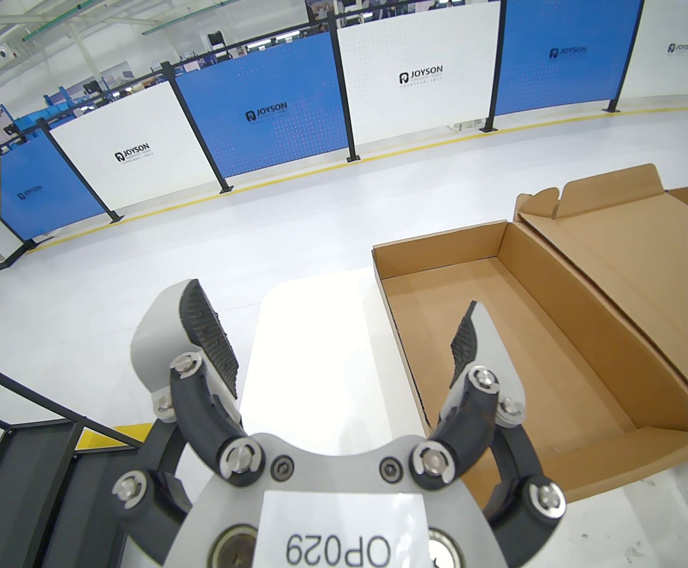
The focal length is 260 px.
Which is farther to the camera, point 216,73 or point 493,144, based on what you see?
point 493,144

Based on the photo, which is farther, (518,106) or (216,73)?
(518,106)

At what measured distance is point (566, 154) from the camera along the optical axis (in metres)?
1.931

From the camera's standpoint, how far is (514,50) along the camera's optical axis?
6.575ft

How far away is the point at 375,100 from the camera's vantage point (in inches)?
87.83

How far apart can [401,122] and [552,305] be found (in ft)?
8.660

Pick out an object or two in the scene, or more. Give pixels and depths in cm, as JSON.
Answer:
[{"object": "white table", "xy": [311, 333], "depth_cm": 37.7}]

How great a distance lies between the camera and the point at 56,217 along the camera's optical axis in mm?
2591

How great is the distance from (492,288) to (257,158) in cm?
268.3

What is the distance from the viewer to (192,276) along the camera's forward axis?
1680mm

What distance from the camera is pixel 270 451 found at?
0.065m

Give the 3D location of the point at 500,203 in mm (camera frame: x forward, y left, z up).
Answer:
(1642, -1098, 562)

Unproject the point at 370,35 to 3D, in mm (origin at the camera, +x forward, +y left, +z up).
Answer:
(1877, -291, 1959)

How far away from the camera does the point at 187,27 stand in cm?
295.5

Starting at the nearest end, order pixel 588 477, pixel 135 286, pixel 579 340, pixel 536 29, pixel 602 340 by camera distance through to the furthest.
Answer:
pixel 588 477, pixel 602 340, pixel 579 340, pixel 135 286, pixel 536 29

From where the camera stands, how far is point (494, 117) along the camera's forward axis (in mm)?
2473

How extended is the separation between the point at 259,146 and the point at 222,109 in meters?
0.415

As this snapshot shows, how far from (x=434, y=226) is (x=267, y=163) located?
1826 millimetres
